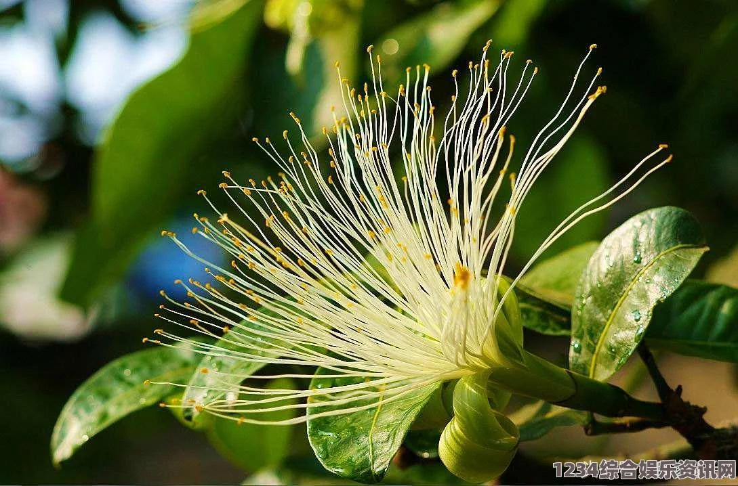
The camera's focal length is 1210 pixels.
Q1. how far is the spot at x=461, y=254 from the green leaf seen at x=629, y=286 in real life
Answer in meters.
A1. ~0.030 meters

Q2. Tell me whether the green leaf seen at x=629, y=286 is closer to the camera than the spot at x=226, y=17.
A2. yes

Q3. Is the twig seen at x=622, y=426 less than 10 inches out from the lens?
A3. yes

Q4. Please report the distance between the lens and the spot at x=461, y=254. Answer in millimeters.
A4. Its depth is about 215 millimeters.

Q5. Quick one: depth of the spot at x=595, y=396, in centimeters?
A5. Looks like 20.8 centimeters.

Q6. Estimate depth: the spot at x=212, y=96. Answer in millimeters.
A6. Maybe 323 millimeters.

